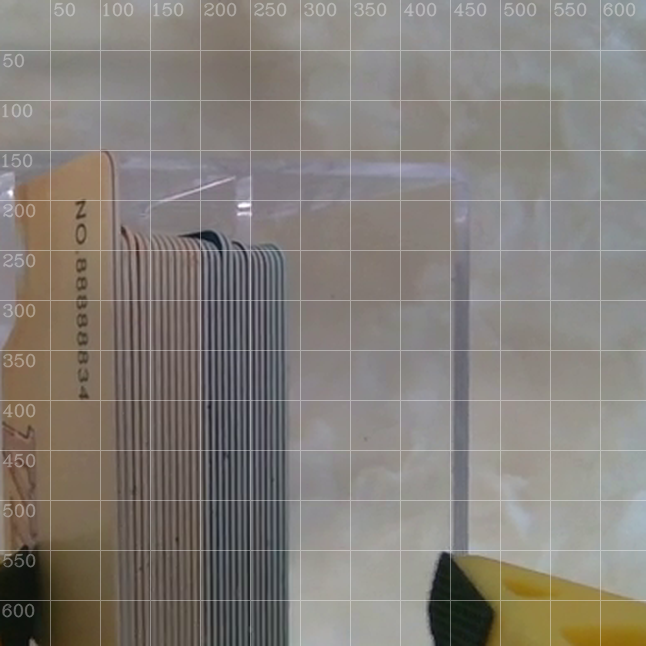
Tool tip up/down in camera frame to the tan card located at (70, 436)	up
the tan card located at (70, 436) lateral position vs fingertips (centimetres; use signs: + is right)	-2.2
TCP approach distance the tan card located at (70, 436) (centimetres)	0.6
